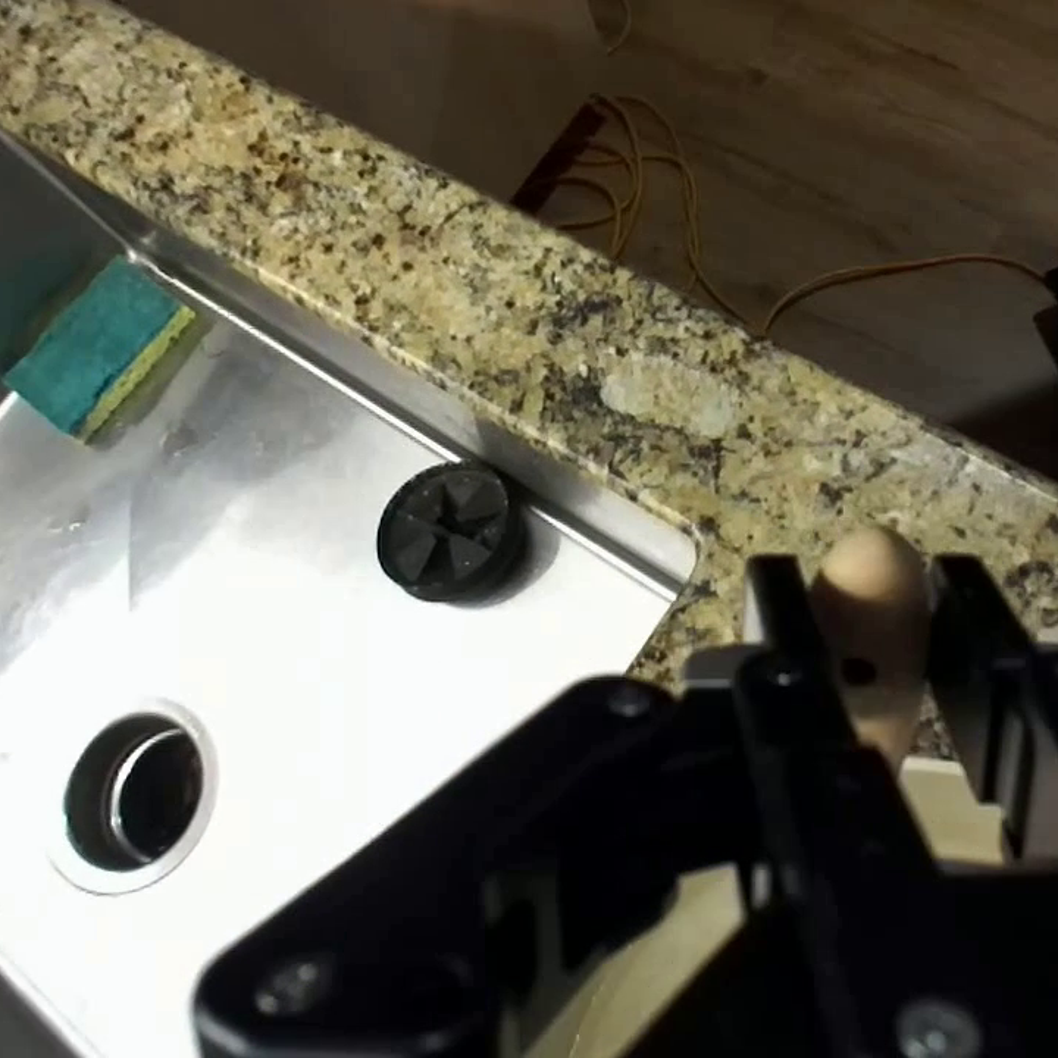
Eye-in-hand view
Operator: If you crop this photo from the top edge downward, is the sponge the last of the two to be cut away, compared with the round black slotted disc?
Robot: no
Operator: If the arm is centered on the round black slotted disc and needs to be centered on the sponge, does it move right or left in the camera view?
Robot: left
Operator: Would cropping away the right half of this picture keep the sponge in view?
Robot: yes
